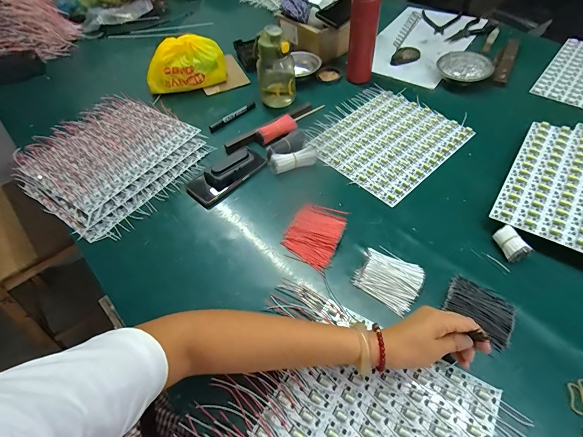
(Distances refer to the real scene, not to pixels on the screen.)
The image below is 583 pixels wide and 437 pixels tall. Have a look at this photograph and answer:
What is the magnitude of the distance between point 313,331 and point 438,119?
0.579m

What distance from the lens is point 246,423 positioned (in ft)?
1.287

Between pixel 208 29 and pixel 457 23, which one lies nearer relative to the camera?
pixel 457 23

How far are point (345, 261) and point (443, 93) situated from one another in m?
0.531

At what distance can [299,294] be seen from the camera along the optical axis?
0.502 m

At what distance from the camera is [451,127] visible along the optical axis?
27.70 inches

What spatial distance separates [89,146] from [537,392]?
2.880 feet

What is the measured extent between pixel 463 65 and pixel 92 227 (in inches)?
35.49

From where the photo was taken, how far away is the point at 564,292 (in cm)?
47.1

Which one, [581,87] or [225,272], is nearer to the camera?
[225,272]

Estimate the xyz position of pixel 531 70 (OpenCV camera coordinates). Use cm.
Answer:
(58.9, -36.5, 79.0)

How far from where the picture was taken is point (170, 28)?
1121mm

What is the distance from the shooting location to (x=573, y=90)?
2.416ft

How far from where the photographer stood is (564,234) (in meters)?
0.498

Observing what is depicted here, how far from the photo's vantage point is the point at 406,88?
805mm

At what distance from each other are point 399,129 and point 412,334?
1.592 ft

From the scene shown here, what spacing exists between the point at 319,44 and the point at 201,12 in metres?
0.600

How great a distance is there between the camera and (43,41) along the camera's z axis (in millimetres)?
983

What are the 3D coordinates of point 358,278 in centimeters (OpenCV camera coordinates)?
(10.4, 9.4, 50.5)

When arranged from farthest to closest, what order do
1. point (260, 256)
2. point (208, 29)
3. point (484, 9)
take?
point (484, 9) → point (208, 29) → point (260, 256)

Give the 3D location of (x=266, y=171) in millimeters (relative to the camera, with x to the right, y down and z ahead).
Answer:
(-53, -98, 673)

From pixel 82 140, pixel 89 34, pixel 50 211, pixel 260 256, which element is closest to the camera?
pixel 260 256

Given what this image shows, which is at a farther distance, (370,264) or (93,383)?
(370,264)
